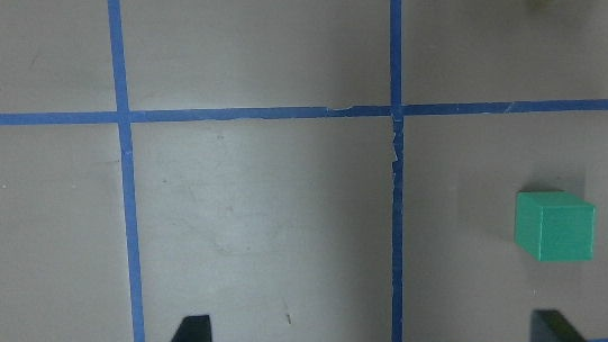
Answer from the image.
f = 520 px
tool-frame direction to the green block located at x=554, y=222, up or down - down
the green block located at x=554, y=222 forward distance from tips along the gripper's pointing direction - 27.9 centimetres
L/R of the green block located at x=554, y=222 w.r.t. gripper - right
